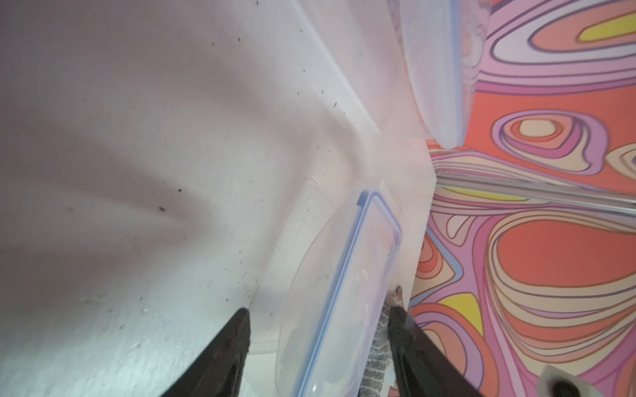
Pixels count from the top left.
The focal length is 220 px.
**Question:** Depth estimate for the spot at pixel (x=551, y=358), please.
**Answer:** Roughly 497 millimeters.

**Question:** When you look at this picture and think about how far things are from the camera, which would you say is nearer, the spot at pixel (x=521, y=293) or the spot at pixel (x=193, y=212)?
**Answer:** The spot at pixel (x=193, y=212).

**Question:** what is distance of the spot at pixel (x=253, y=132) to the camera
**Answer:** Roughly 125 millimeters.

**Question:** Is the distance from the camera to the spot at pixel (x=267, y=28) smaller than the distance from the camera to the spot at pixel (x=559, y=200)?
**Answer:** Yes.

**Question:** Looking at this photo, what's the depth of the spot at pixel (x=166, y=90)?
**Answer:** Roughly 89 millimeters.

